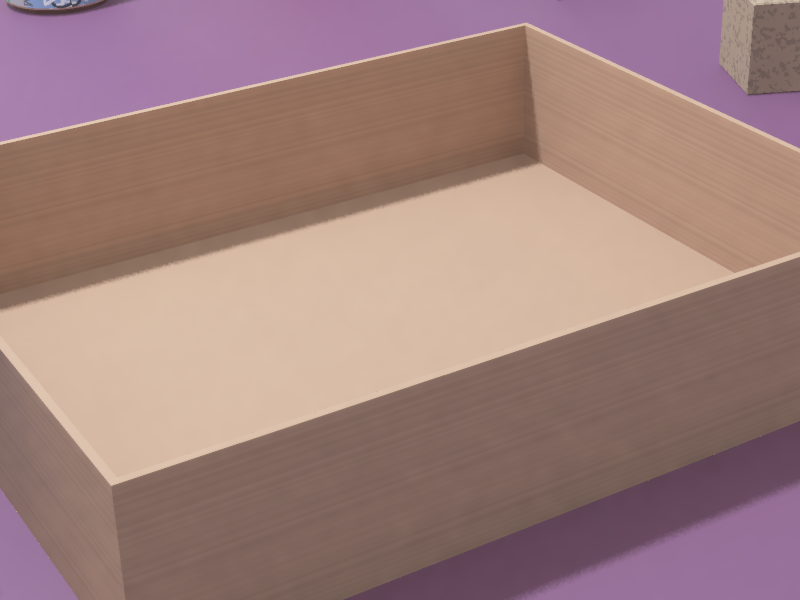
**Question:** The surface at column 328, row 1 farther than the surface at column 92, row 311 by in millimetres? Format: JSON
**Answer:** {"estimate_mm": 342}

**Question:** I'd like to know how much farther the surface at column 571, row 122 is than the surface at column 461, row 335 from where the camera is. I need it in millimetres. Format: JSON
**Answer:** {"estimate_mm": 110}

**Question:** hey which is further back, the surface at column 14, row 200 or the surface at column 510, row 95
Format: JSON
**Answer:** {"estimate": "surface at column 510, row 95"}

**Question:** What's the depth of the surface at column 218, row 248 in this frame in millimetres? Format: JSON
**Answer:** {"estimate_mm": 691}

